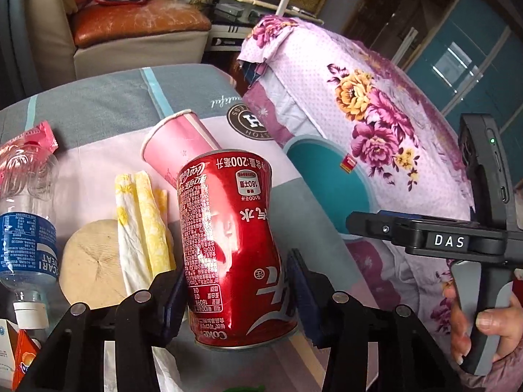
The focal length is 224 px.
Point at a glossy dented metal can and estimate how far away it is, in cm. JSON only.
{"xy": [231, 250], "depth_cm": 9.0}
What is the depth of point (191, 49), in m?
0.898
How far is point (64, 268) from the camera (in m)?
0.133
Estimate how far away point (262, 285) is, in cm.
8.7
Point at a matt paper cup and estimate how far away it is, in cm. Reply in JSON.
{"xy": [177, 144], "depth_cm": 18.6}
